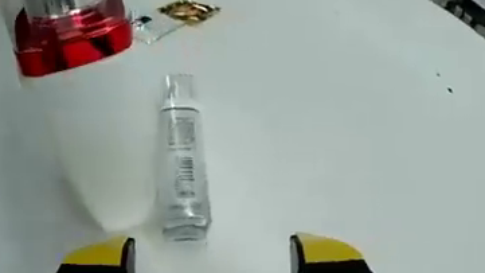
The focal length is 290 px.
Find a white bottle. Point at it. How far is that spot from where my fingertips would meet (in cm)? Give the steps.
Where the fingertips would meet: pixel (235, 230), depth ~ 12.8 cm
White bottle: pixel (182, 186), depth ~ 15.1 cm
Forward = object depth - fingertip depth = 15.1 - 12.8 = 2.3 cm
Right of the fingertips ~ -2.8 cm
Down from the fingertips ~ -1.7 cm
Distance = sqrt(forward**2 + right**2 + down**2) = sqrt(2.3**2 + (-2.8)**2 + (-1.7)**2) = 4.0 cm
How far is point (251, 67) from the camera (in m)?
0.281
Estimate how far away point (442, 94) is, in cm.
28.6
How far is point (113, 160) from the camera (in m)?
0.192
